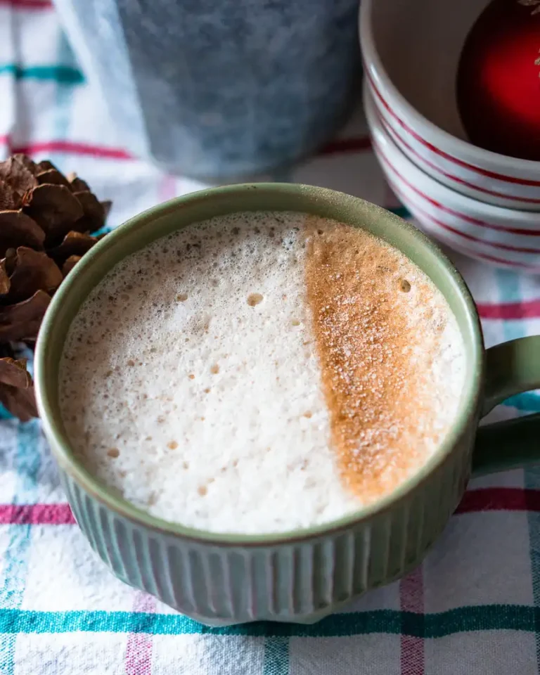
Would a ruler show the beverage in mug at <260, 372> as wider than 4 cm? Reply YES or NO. YES
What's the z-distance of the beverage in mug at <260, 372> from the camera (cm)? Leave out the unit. 33.0
